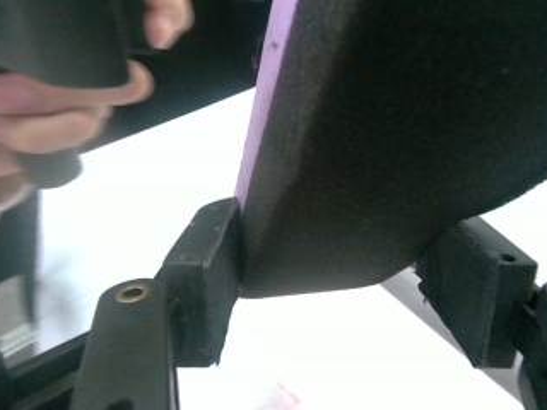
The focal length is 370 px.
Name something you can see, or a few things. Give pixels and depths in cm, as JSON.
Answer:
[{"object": "felt-backed eraser", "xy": [465, 111], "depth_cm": 5.5}]

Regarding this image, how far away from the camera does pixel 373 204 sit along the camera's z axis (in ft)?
0.234

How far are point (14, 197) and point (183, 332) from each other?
0.149 metres

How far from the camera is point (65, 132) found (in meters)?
0.134

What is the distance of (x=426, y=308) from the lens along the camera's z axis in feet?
0.625

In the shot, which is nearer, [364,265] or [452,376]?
[364,265]

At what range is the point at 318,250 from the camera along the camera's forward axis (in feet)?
0.268

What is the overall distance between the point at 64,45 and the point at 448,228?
106mm

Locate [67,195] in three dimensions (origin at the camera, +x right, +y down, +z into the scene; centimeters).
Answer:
(-21.3, -1.0, 39.9)

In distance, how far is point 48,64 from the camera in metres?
0.101

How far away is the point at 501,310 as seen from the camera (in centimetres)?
6.8

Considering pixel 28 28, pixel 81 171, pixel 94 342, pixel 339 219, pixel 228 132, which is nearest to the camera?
pixel 94 342

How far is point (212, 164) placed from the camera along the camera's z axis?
0.378 m

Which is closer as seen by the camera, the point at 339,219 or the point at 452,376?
the point at 339,219

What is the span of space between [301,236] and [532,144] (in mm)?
45

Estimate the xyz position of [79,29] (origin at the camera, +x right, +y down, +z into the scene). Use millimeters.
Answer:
(-50, -46, 99)

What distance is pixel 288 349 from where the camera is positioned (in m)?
0.194

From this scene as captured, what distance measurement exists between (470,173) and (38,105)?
13.0cm
